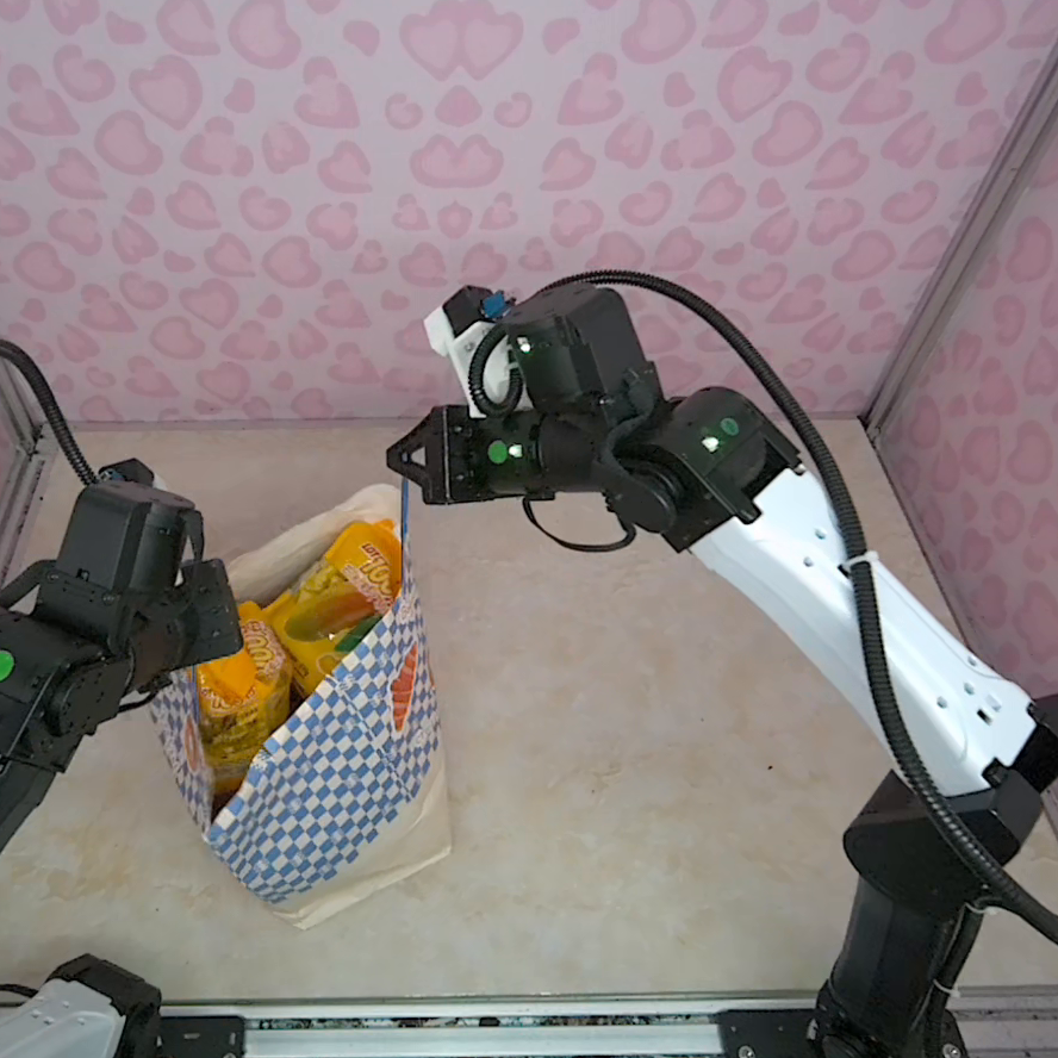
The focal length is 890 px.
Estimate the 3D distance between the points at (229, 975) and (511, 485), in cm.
53.9
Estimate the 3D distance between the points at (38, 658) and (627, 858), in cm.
64.5
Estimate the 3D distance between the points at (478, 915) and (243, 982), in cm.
22.2
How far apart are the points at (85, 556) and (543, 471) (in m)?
0.275
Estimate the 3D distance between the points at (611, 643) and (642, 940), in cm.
30.9
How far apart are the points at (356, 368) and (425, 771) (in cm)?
58.1
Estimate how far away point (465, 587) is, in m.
1.057
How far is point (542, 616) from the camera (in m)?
1.042
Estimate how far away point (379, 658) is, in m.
0.711
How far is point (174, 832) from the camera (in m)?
0.877
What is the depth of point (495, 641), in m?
1.022
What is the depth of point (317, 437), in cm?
122.7
